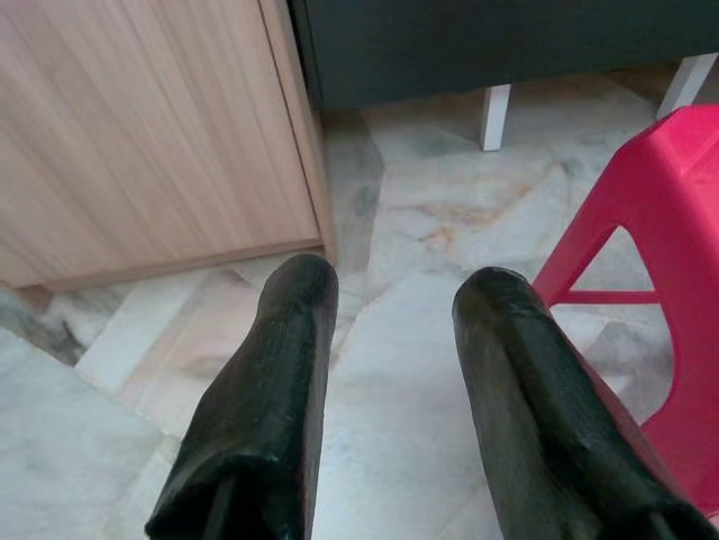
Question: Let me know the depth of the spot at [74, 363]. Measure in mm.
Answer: Roughly 778 mm

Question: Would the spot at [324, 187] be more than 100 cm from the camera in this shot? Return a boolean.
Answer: False

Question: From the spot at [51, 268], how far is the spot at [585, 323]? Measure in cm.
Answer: Roughly 88.3 cm

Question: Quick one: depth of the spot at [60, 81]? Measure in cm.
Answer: Roughly 51.7 cm

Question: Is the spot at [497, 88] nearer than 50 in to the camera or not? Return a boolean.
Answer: True

